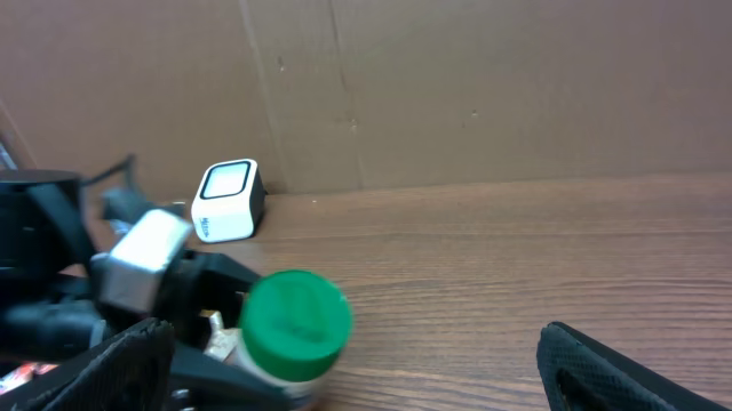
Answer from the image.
How far sideways must you move the gripper to be aligned with the green ribbed lid?
Answer:
My estimate is 4.0 cm to the left.
Please estimate how far the green ribbed lid lies ahead of the gripper tips along its pointing axis.
Answer:
The green ribbed lid is 9.9 cm ahead.
